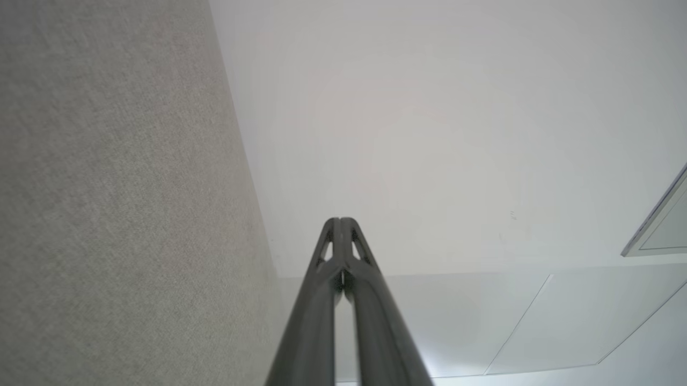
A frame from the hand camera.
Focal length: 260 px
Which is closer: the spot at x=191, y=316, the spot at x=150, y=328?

the spot at x=150, y=328

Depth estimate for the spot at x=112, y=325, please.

16.0 cm

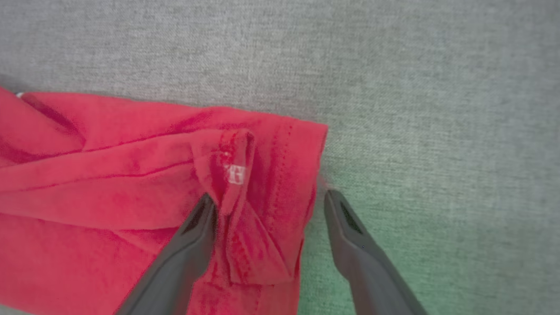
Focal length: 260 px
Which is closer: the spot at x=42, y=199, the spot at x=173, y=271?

the spot at x=173, y=271

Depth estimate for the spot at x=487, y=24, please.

11.3 cm

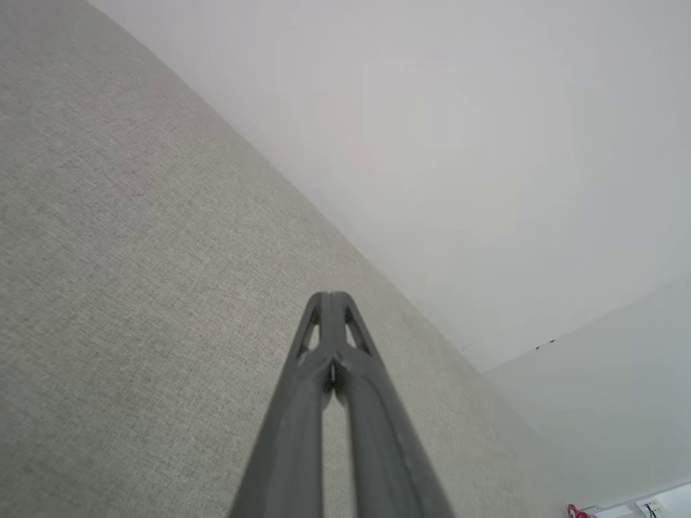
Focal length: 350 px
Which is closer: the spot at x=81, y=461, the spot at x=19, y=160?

the spot at x=81, y=461

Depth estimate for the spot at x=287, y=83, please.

55.0 cm

